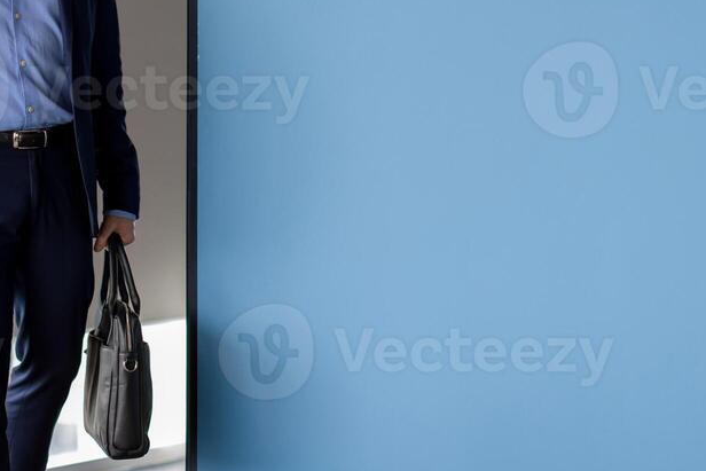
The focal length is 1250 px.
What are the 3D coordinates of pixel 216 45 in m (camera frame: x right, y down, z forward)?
(-0.28, -0.38, 2.49)

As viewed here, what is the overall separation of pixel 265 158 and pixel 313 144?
0.10 meters

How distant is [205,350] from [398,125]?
0.60 m

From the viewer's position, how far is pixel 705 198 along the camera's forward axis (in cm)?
241

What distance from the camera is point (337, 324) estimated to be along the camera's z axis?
2523mm

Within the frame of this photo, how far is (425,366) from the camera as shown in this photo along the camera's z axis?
8.24 feet

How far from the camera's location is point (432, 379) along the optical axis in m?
2.51

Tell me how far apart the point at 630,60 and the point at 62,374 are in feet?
4.23

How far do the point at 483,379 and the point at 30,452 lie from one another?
93cm

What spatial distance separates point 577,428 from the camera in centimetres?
249

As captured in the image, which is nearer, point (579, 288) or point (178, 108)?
point (579, 288)

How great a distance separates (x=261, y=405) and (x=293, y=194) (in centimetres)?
43

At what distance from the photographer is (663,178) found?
2.42 metres

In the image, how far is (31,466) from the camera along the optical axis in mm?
2578

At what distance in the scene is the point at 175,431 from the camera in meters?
3.93

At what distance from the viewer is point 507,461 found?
2.51m

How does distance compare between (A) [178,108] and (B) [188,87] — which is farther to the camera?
(A) [178,108]

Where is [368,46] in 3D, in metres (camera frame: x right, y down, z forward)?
(0.03, -0.38, 2.45)

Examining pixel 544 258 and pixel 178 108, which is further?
pixel 178 108

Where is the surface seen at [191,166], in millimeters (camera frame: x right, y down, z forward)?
(-326, -140, 2521)

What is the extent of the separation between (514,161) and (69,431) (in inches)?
69.8
